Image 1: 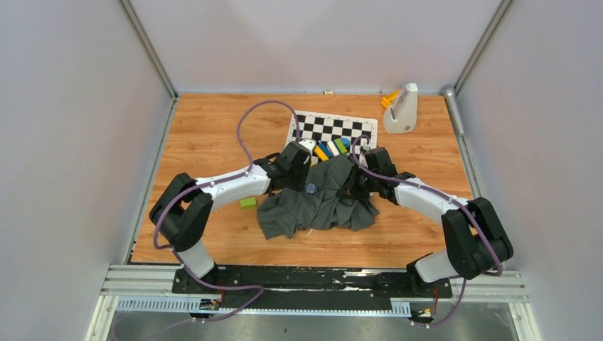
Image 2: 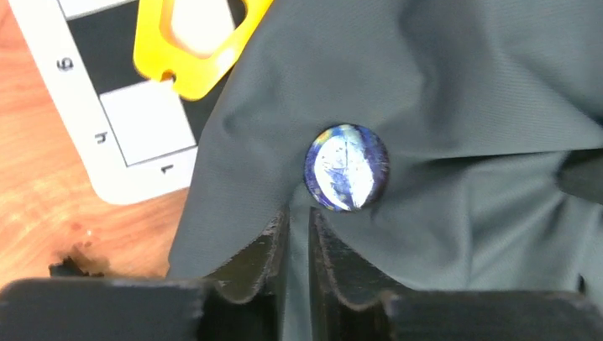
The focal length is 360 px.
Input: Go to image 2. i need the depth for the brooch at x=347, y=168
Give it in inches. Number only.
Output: 6.7
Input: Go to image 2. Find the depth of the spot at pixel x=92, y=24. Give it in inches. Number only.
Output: 6.6
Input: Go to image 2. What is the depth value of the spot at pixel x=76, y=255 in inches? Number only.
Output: 7.6
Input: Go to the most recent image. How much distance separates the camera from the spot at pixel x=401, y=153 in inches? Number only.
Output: 6.7
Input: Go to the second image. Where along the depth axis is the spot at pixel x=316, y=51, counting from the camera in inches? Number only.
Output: 6.2
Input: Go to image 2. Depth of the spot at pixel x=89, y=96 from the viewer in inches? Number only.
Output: 6.9
